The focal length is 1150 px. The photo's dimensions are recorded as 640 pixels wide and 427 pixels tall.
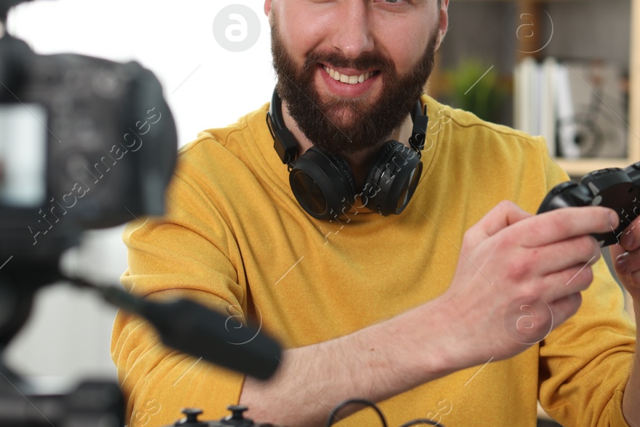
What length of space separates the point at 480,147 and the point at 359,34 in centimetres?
26

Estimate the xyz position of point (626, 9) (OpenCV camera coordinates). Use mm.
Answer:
(895, -594, 3311)

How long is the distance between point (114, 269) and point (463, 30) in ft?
4.38

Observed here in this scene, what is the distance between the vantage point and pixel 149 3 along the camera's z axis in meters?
2.88

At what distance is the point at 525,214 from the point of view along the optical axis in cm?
103

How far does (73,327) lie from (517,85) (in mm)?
1358

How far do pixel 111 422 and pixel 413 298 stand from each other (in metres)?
0.84

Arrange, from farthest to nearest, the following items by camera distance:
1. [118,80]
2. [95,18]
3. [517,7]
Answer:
[517,7] → [95,18] → [118,80]

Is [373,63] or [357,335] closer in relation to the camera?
[357,335]

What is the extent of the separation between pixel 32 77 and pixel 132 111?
53 millimetres

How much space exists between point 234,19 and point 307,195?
1.69 meters

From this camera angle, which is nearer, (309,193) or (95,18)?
(309,193)

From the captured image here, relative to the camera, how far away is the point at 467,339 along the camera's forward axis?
106 centimetres

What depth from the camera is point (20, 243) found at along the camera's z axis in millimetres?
584

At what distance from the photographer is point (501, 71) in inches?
143

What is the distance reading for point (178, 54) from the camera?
294 cm

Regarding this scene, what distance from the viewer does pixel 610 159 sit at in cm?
299

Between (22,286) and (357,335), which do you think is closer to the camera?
(22,286)

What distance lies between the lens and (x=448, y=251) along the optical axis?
146cm

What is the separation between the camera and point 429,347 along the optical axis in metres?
1.08

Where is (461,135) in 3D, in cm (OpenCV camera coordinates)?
(20, -11, 159)

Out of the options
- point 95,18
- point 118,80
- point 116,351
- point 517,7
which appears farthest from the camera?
point 517,7

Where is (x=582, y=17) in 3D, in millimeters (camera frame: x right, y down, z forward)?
(793, -592, 3432)
